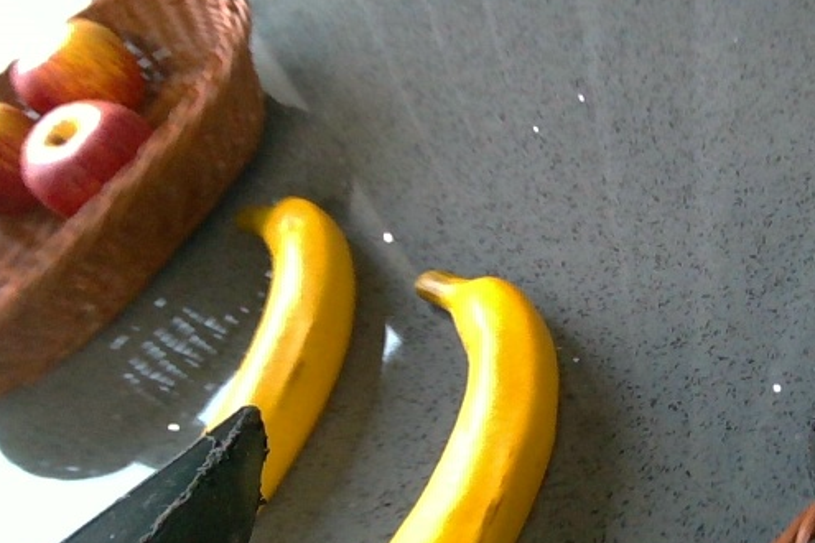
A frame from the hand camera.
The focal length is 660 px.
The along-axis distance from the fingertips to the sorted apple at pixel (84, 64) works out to 14 inches.
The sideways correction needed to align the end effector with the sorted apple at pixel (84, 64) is 10 inches left.
